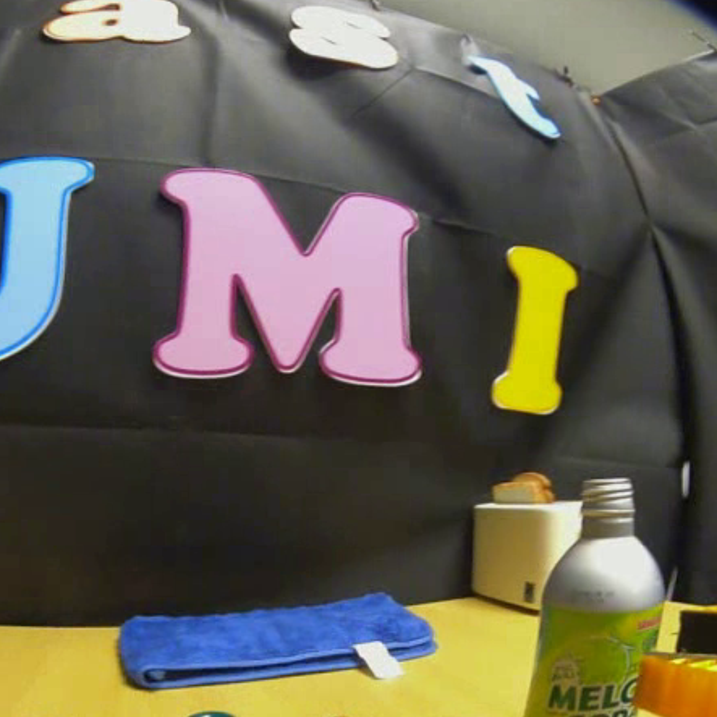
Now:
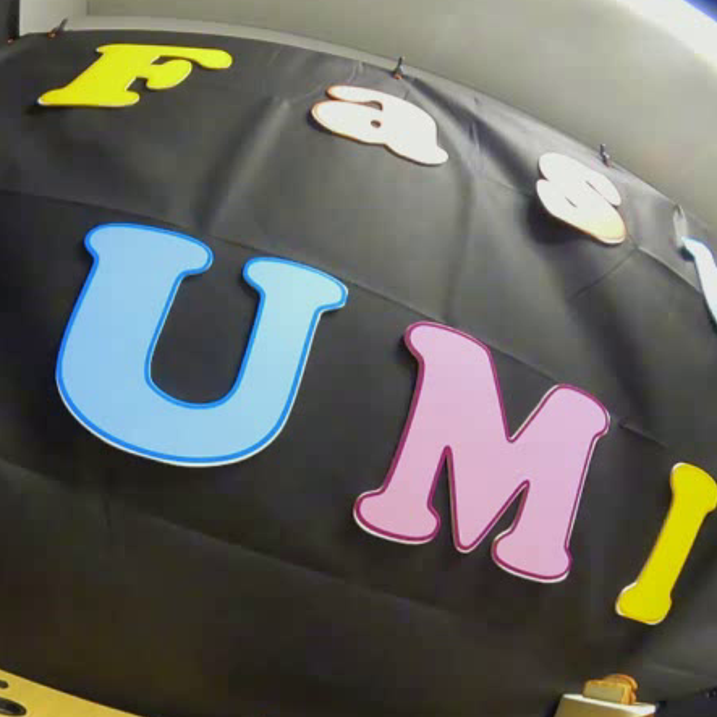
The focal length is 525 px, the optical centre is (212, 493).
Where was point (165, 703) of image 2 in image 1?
[57, 608]
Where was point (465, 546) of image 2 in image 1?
[288, 365]
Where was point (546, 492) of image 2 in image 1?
[363, 296]
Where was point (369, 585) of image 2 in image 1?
[202, 429]
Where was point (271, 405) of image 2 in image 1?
[41, 286]
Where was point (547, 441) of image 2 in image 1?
[349, 247]
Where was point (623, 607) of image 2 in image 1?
[503, 399]
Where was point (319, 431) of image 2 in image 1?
[100, 298]
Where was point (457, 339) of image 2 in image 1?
[219, 176]
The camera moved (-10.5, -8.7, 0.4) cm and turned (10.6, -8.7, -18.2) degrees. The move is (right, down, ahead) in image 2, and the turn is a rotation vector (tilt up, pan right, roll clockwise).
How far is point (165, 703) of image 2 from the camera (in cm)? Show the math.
Match in image 1: (57, 608)
Lens distortion: too large to triangulate
Estimated depth: about 62.9 cm
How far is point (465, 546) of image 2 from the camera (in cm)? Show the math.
Match in image 1: (288, 365)
Lens distortion: too large to triangulate
Estimated depth: about 63.7 cm
